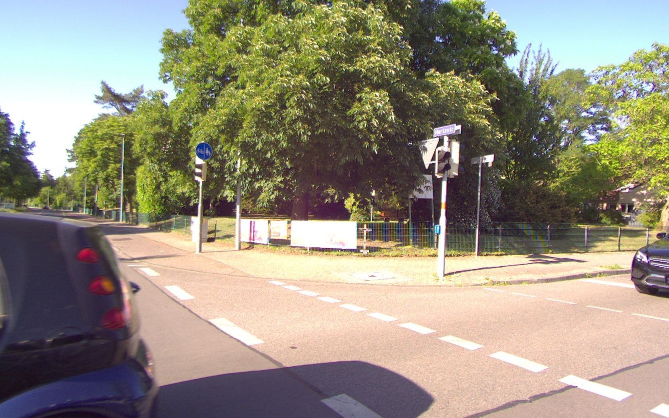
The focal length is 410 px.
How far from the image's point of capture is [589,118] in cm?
4416

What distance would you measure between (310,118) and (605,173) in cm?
2493

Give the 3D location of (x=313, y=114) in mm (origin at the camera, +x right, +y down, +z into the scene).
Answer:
(-537, -2291, 10275)

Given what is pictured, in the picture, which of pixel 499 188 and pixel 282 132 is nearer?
pixel 282 132

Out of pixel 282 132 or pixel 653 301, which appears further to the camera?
pixel 282 132

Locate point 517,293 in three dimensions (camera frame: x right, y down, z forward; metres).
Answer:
(3.39, 1.51, 7.67)

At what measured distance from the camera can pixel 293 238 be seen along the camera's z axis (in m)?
13.5

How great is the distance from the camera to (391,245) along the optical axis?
1312 centimetres

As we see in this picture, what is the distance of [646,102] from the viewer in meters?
23.2

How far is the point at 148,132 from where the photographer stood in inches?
672

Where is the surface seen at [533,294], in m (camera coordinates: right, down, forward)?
(3.70, 1.52, 7.72)

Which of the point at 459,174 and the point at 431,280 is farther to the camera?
the point at 459,174

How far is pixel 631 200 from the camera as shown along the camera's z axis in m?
53.3

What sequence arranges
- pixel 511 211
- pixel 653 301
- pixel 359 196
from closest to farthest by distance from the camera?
pixel 653 301
pixel 359 196
pixel 511 211

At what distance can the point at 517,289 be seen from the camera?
810cm

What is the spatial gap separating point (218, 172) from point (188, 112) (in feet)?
15.9

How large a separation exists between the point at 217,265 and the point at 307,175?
179 inches

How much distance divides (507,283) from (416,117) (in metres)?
5.24

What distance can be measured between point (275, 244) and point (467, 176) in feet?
25.3

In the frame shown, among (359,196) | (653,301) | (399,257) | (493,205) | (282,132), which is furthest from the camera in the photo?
(493,205)

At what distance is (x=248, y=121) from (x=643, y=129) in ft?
71.5

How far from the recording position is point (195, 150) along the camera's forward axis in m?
13.9

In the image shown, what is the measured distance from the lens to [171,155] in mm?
18549
